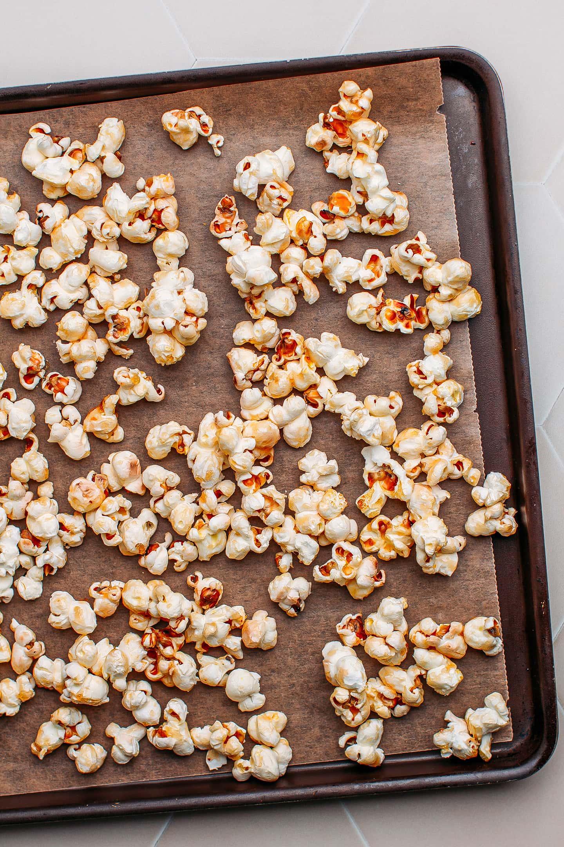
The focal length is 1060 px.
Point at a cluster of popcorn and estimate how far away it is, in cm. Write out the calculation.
Pixel: (408, 680)
Endpoints: (327, 680), (500, 651)
Size in the image = √((500 − 327)² + (680 − 651)²) = 175 px
Actual size ≈ 8.3 cm
Depth = focal length × actual size / size in the image = 1060 × 8.3 / 175 = 50.3 cm
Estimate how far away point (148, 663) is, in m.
0.508
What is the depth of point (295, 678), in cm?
50.9
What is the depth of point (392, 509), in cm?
51.4
